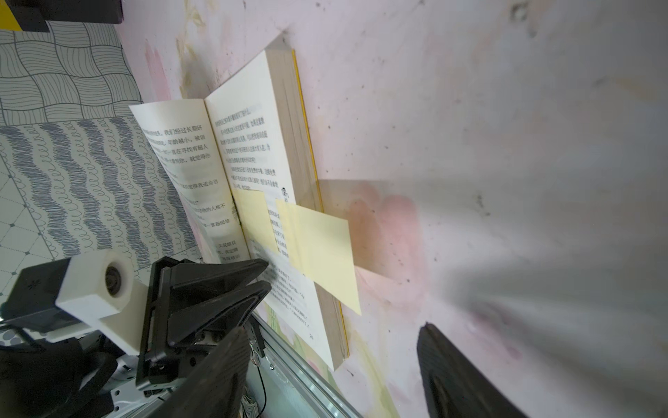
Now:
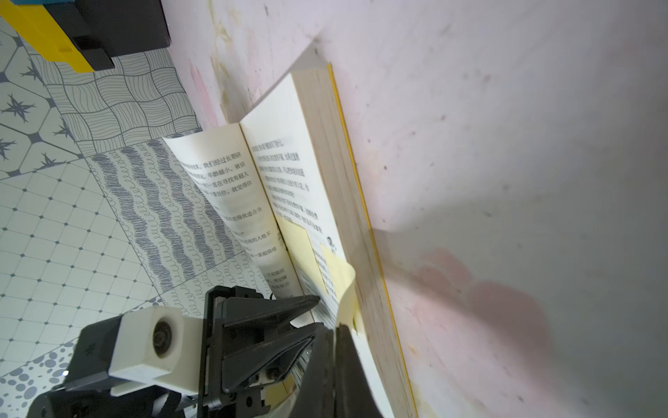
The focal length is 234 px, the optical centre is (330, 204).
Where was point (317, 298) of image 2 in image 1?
[266, 263]
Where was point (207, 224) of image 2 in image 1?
[144, 219]
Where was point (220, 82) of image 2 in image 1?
[183, 64]
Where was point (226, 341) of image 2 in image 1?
[173, 302]
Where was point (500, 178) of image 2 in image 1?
[391, 121]
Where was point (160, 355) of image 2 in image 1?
[110, 294]
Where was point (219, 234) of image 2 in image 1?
[157, 230]
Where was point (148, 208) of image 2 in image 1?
[70, 195]
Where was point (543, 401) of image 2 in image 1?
[418, 273]
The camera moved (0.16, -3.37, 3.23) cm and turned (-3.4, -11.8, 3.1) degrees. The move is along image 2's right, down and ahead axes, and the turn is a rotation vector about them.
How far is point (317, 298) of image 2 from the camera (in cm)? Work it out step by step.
In image 1: (266, 263)
Lens distortion: small
Corrected for the turn = (266, 263) rotated by (3.4, 11.8, -3.1) degrees = (319, 249)
Shift in y = 249 − 298 = -49 px
Pixels from centre = 249 − 204 = 45 px
Depth = (focal length × move down − pixels from centre × move ahead) ÷ shift = (234 × (-3.37) − 45 × 3.23) ÷ (-49) = (-788.58 − 145.35) ÷ (-49) = -933.93 ÷ (-49) = 19.1 cm
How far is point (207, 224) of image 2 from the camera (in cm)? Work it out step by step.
In image 1: (144, 219)
Lens distortion: small
Corrected for the turn = (144, 219) rotated by (3.4, 11.8, -3.1) degrees = (213, 212)
Shift in y = 212 − 224 = -12 px
Pixels from centre = 212 − 204 = 8 px
Depth = (focal length × move down − pixels from centre × move ahead) ÷ shift = (234 × (-3.37) − 8 × 3.23) ÷ (-12) = (-788.58 − 25.84) ÷ (-12) = -814.42 ÷ (-12) = 67.9 cm
